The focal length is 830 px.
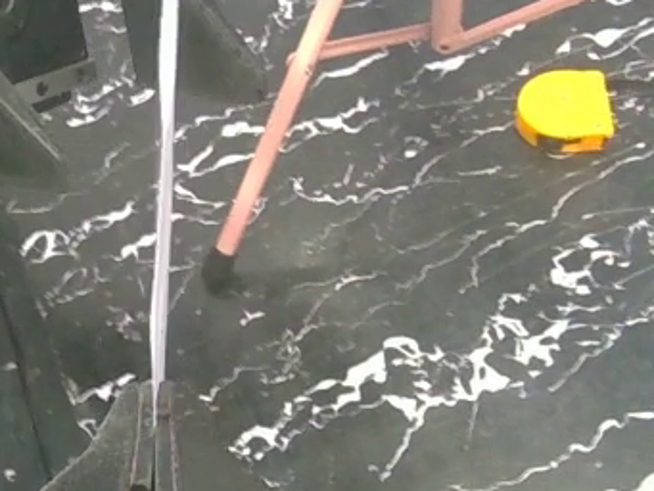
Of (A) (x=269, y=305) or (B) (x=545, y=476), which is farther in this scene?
(A) (x=269, y=305)

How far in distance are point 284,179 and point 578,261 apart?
201 millimetres

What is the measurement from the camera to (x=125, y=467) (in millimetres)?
95

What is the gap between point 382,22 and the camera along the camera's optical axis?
678mm

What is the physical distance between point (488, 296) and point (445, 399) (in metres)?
0.07

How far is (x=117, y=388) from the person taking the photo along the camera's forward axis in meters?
0.53

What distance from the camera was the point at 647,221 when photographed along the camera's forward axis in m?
0.56

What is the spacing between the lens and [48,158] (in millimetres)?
246

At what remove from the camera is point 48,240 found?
59.8 cm

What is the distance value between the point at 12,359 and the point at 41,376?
28 millimetres

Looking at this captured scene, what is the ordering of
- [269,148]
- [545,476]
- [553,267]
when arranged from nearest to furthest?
[545,476] < [269,148] < [553,267]

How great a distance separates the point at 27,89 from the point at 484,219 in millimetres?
335

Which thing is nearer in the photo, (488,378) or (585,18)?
(488,378)

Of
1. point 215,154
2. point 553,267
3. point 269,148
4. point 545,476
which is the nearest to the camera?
point 545,476

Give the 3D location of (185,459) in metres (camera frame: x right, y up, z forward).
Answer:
(-0.017, -0.026, 0.100)

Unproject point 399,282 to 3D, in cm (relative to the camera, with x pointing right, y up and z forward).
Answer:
(4.4, -2.5, 55.5)

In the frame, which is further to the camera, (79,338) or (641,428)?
(79,338)

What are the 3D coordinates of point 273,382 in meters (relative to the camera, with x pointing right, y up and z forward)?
(-0.035, -0.087, 0.525)

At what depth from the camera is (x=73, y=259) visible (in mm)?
588

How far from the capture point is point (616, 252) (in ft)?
1.82

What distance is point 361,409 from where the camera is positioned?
0.51 meters

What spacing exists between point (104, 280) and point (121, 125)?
142 mm

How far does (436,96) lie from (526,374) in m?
0.22
